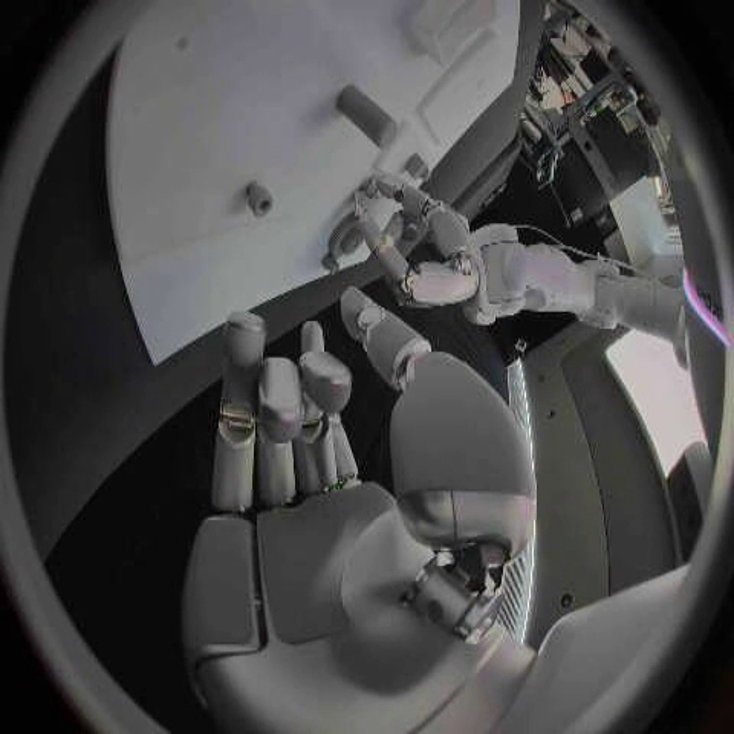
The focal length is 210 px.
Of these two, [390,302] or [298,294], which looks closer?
[298,294]

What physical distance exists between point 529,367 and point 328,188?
237.8cm

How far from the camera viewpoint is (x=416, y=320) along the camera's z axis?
1.281 m

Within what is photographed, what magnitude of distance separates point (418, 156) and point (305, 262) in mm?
171

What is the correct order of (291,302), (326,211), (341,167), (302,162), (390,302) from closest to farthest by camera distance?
(302,162) → (341,167) → (326,211) → (291,302) → (390,302)

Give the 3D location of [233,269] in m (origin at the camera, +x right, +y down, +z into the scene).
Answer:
(-0.106, -0.065, 0.145)

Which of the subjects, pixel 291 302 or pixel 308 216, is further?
pixel 291 302

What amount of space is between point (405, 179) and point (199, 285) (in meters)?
0.260

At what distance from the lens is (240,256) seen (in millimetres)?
140

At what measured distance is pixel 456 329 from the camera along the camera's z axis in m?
1.545

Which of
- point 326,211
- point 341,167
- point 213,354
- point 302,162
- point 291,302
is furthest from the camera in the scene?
point 291,302

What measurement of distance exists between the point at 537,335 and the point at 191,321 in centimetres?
254.9

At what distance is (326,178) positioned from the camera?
0.141 meters

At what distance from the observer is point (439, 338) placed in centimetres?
136.9

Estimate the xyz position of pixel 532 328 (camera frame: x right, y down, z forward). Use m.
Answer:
(1.798, -0.325, 1.686)

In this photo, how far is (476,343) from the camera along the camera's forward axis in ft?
5.536

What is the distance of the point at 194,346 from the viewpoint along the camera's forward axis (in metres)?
0.181

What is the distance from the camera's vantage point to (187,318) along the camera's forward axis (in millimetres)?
137

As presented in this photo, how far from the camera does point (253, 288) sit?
0.191m

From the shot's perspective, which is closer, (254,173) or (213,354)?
(254,173)

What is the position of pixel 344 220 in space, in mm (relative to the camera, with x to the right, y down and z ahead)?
(-19, -139, 221)

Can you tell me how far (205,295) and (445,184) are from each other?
48.9 centimetres

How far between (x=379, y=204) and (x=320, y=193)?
0.427 feet
